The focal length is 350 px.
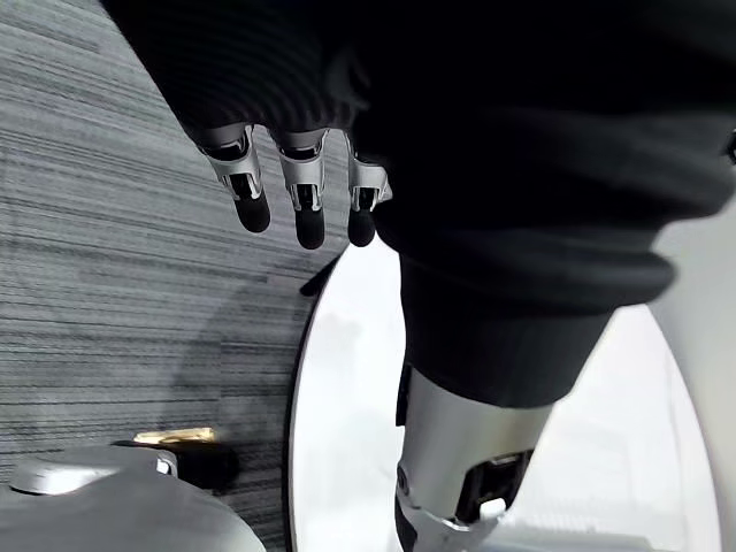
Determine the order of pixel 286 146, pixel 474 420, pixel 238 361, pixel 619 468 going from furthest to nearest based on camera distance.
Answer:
pixel 238 361
pixel 619 468
pixel 286 146
pixel 474 420

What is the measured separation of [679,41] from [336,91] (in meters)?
0.053

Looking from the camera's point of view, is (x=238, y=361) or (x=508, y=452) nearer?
(x=508, y=452)

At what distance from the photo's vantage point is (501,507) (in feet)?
0.278

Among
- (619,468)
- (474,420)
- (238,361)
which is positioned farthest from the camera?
(238,361)

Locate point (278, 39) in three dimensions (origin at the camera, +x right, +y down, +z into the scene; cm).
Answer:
(-1.8, -4.5, 6.3)

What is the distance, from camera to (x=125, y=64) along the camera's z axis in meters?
0.684

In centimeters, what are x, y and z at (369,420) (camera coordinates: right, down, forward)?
(-0.7, 11.5, 30.1)

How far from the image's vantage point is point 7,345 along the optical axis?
1.658 ft

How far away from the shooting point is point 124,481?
0.240 metres

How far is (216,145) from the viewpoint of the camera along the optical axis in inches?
4.74

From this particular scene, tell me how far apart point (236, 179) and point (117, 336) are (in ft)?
1.884

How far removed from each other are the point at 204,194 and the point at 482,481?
0.754 m

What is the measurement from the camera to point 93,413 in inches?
21.07

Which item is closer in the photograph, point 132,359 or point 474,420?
point 474,420

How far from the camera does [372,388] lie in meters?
0.311

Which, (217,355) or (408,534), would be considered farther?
(217,355)

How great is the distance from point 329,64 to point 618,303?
0.218 ft

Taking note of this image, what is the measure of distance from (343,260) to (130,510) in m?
0.230

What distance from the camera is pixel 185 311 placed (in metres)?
0.627

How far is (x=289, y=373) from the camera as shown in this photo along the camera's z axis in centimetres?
68.8

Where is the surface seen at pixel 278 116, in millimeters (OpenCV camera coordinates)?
(-24, -42, 85)

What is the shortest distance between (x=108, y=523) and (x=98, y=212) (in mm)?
587
